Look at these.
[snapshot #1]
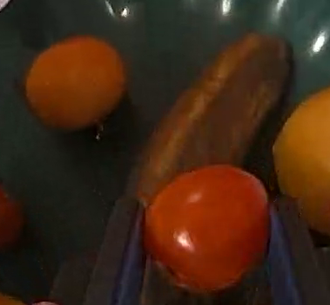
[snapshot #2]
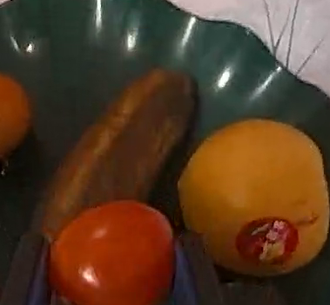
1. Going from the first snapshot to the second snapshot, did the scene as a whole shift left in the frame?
yes
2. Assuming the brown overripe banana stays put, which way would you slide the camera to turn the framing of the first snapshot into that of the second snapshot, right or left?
right
